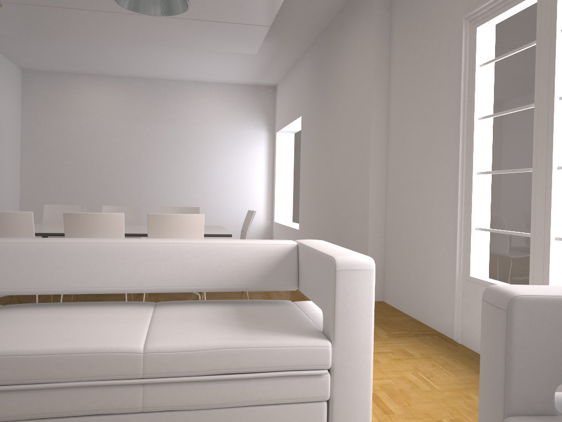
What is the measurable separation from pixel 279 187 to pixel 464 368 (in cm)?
763

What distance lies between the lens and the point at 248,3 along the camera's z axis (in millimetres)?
5670

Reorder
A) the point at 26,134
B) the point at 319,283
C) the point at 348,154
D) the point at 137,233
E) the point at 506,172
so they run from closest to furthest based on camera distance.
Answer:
the point at 319,283, the point at 506,172, the point at 137,233, the point at 348,154, the point at 26,134

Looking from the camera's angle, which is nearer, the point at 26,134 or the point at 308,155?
the point at 308,155

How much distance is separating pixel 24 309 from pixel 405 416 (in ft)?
6.42

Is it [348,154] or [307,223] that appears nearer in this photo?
[348,154]

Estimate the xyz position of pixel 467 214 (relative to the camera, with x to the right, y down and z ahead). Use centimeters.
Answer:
(140, 10, 367)

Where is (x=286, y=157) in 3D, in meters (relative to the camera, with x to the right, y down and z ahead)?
(0.13, -0.93, 10.61)

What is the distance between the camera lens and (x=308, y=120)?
7811 mm

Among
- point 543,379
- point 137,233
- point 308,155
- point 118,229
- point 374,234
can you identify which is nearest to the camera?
point 543,379

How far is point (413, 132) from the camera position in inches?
180

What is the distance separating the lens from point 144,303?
2562 millimetres

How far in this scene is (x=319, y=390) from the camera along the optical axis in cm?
199

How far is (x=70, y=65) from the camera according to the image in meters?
9.33

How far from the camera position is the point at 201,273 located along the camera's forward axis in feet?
8.21

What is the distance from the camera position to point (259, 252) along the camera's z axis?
2.58m

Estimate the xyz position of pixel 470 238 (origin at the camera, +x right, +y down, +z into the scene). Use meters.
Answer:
(1.41, 0.28, 3.63)

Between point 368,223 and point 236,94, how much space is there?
631cm

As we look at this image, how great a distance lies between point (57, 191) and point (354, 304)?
9.31 meters

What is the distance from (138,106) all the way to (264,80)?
8.91 ft

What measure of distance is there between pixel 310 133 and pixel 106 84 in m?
4.95

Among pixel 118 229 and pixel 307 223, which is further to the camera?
pixel 307 223

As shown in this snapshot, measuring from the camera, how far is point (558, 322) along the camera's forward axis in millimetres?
1386
